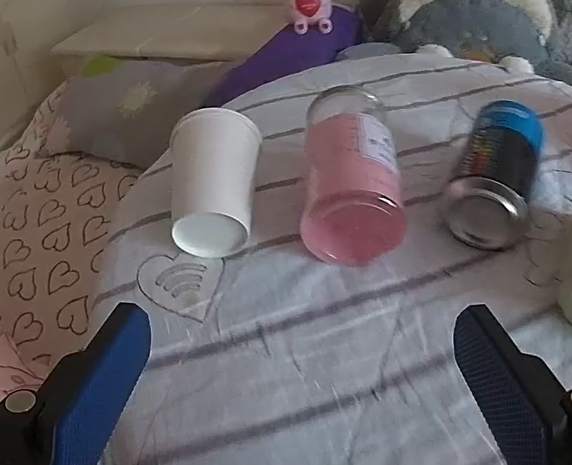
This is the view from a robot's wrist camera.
<question>Tell me how far it is between the dark drink can at (494,175) and the white paper cup at (212,193). I need it in cm. Return JSON.</question>
<answer>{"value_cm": 18.2}</answer>
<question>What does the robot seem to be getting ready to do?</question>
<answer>It seems to be getting ready to pick up one of the containers in front of it.</answer>
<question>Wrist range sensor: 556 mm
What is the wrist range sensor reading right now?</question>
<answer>The wrist range sensor reads 556 mm.</answer>
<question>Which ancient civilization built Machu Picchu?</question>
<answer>The Inca</answer>
<question>What's the distance from my viewpoint to the white paper cup at (212,193)? I need it in cm. Return JSON.</question>
<answer>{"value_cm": 28.7}</answer>
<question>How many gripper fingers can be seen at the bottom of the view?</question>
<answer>There are two gripper fingers in view.</answer>
<question>What depth would a depth sensor at the camera report for the spot at (439,437)? I need it in cm. Return JSON.</question>
<answer>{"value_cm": 20.8}</answer>
<question>What's the depth to the dark drink can at (494,175)? I need it in cm. Return JSON.</question>
<answer>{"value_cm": 26.2}</answer>
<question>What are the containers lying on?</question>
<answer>A pale striped fabric, like bedding</answer>
